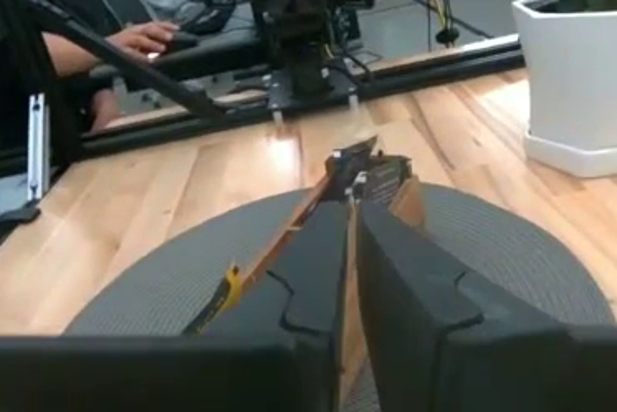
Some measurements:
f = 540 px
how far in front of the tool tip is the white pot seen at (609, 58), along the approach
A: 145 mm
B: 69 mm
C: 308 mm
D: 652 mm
C

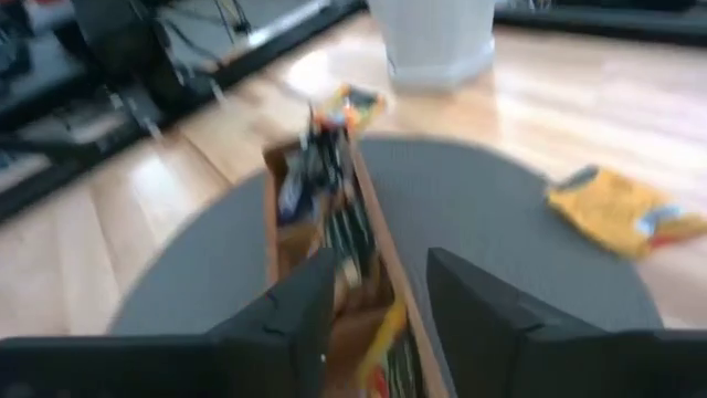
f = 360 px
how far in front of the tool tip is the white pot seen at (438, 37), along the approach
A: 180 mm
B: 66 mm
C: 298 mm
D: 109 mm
C

